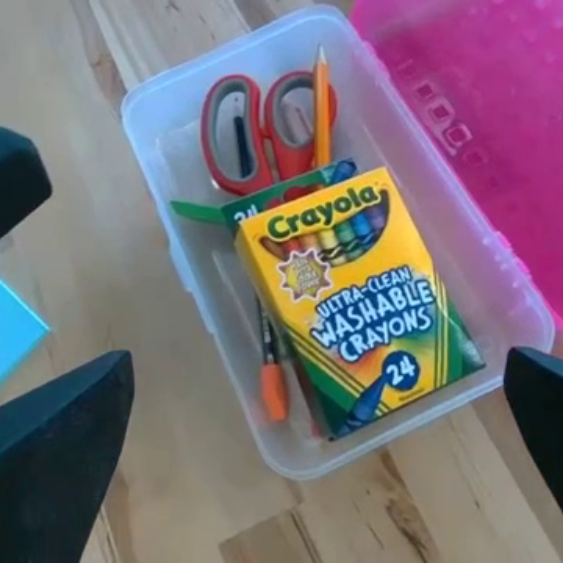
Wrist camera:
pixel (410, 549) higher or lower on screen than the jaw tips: lower
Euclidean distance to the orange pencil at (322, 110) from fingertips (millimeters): 188
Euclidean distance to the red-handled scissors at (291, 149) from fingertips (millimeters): 177
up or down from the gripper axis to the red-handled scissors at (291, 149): up
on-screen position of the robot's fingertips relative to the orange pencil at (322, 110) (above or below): below
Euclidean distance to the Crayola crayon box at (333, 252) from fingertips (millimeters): 105
